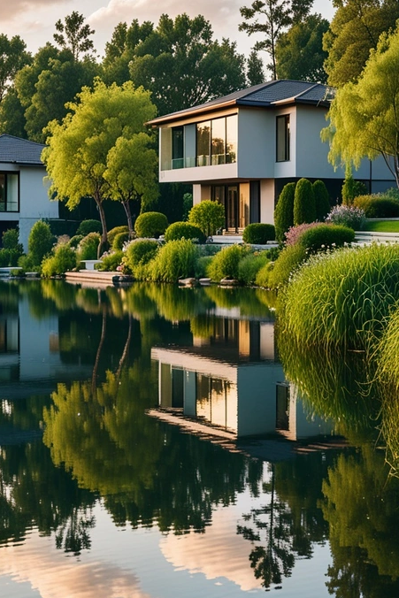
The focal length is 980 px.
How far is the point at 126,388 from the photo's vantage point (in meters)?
13.4

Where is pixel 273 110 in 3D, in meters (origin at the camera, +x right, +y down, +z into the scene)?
(3.52, -8.97, 46.82)

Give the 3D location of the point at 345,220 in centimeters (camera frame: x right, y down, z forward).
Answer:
(556, -298, 3770)

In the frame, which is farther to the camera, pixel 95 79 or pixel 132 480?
pixel 95 79

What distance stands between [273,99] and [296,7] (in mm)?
28346

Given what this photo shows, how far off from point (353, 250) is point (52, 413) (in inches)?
300

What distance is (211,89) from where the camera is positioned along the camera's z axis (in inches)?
2842

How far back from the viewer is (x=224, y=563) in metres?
6.41

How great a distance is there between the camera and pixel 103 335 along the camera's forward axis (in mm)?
19714

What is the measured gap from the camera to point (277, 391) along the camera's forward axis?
13.2 meters

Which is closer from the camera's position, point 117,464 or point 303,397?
point 117,464

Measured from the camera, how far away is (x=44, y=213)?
59.1m

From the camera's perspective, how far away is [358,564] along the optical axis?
637cm

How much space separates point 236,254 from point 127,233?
46.0 feet

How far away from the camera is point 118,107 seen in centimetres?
4911

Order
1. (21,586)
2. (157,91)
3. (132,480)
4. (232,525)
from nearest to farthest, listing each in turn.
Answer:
(21,586)
(232,525)
(132,480)
(157,91)

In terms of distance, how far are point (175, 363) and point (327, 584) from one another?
9767 millimetres

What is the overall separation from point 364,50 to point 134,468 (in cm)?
4482

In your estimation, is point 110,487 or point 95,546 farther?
point 110,487

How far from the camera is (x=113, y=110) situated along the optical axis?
48.9 m

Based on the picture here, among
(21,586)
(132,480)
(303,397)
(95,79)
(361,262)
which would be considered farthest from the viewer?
(95,79)

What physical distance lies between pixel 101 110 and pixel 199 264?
50.8 ft

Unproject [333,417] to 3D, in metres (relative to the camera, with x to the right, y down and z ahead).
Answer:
(1.54, 1.36, 11.33)
